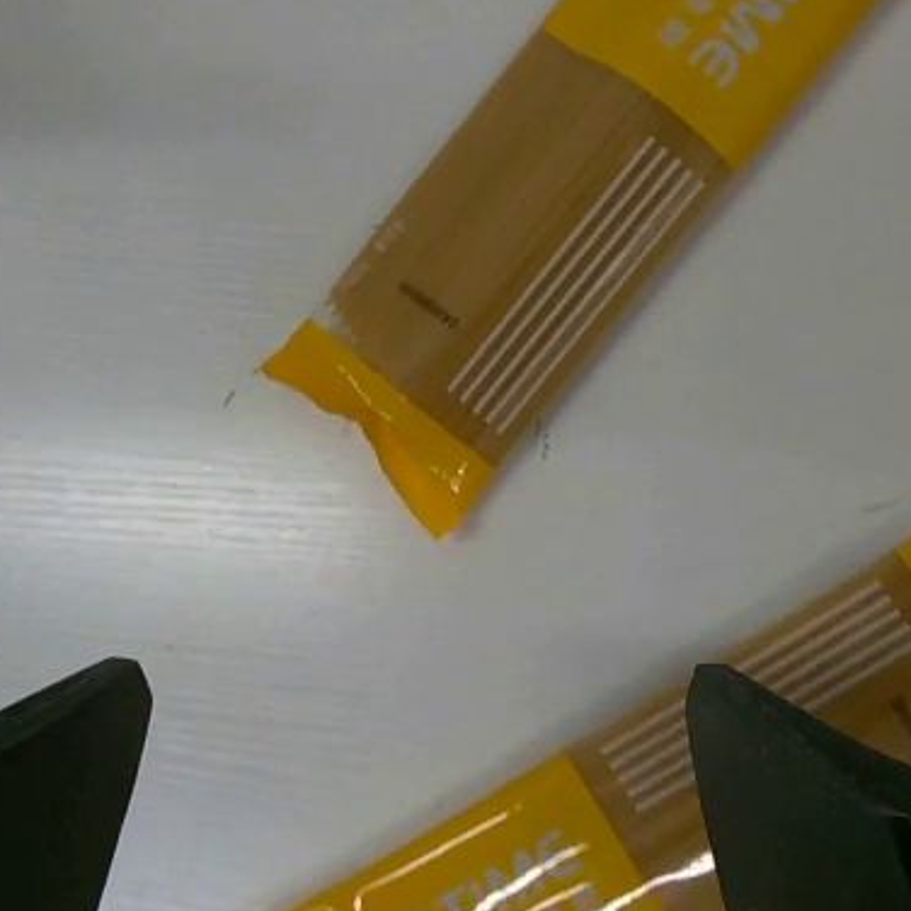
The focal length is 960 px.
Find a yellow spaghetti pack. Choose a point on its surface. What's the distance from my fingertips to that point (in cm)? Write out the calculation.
Where the fingertips would meet: at (413, 682), depth ≈ 14.9 cm
Yellow spaghetti pack: at (522, 245), depth ≈ 32.2 cm
Ahead = object depth − fingertip depth = 32.2 − 14.9 = 17.3 cm
Right of the fingertips ≈ 3.0 cm
Down from the fingertips ≈ -12.6 cm
Straight-line distance = √(ahead² + right² + down²) = √(17.3² + 3.0² + (-12.6)²) = 21.6 cm
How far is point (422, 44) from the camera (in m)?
0.34
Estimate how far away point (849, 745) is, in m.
0.10
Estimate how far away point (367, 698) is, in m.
0.35
